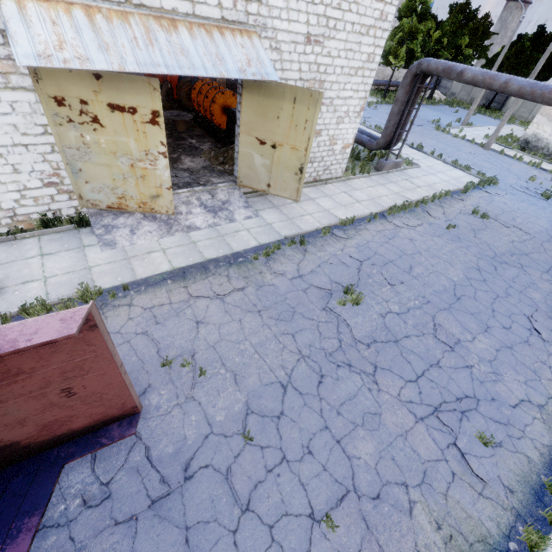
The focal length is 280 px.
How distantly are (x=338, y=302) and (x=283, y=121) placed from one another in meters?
6.51

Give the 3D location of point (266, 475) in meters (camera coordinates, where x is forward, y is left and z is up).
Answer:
(4.80, 0.16, -3.47)

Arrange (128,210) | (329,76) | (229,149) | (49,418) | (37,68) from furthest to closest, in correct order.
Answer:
(229,149) → (329,76) → (128,210) → (37,68) → (49,418)

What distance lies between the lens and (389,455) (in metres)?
5.30

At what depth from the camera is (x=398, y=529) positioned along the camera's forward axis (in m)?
4.49

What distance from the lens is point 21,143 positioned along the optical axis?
7.17 meters

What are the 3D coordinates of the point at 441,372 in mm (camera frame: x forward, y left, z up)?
(6848, -4098, -2386)

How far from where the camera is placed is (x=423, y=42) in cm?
3155

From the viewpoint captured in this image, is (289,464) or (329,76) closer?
(289,464)

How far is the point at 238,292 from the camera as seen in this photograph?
779 cm

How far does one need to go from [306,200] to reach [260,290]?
6.10 m

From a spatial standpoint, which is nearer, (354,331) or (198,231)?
(354,331)

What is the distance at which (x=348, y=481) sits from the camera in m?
4.91

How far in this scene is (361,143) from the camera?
1675 cm

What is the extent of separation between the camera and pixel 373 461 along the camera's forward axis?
205 inches

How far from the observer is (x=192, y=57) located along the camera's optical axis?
7055mm

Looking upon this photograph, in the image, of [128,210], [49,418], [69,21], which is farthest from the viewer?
[128,210]

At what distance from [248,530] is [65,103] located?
9.99 meters

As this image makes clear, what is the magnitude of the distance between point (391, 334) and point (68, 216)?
10350 mm

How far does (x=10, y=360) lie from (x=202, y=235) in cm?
685

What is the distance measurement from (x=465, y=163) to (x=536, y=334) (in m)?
16.5

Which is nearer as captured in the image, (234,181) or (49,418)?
(49,418)

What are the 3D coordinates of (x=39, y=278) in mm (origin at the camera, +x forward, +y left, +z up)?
(7160, 6142, -56)
